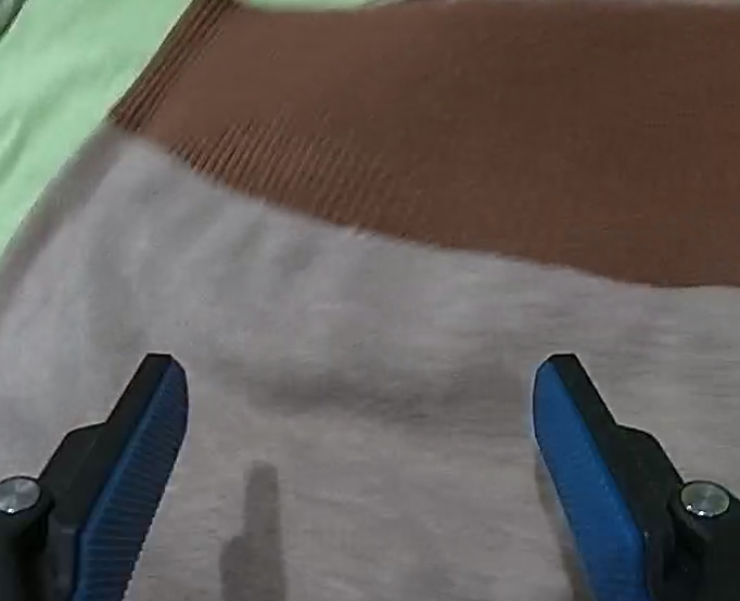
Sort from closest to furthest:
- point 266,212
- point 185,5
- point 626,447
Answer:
1. point 626,447
2. point 266,212
3. point 185,5

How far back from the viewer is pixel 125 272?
245 mm

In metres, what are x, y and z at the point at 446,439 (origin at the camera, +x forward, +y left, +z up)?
(0.171, -0.020, -0.036)

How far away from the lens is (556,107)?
0.619 feet

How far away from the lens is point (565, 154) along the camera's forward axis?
0.182 meters

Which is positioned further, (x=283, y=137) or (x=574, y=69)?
(x=283, y=137)

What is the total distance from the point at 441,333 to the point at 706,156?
3.44 inches

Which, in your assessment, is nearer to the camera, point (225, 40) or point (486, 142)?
point (486, 142)

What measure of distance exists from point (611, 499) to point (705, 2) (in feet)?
0.529

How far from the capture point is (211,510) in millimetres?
190

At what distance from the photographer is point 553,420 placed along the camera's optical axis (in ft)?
0.368

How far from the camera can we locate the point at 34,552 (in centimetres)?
7.4

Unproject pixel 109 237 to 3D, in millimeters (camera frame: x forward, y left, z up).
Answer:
(257, 106, 24)

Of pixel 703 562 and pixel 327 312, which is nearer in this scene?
pixel 703 562

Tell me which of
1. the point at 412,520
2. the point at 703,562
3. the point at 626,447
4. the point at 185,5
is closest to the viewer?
the point at 703,562

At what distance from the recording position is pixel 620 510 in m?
0.082

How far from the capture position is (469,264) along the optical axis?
7.32 inches

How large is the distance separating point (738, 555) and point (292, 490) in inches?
5.27

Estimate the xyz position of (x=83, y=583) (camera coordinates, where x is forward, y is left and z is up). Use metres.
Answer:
(0.072, 0.034, -0.036)

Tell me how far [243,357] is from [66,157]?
0.203 metres

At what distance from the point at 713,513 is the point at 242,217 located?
190 mm

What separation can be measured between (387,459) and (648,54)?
0.453ft

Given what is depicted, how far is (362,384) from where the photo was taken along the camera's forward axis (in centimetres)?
18.9
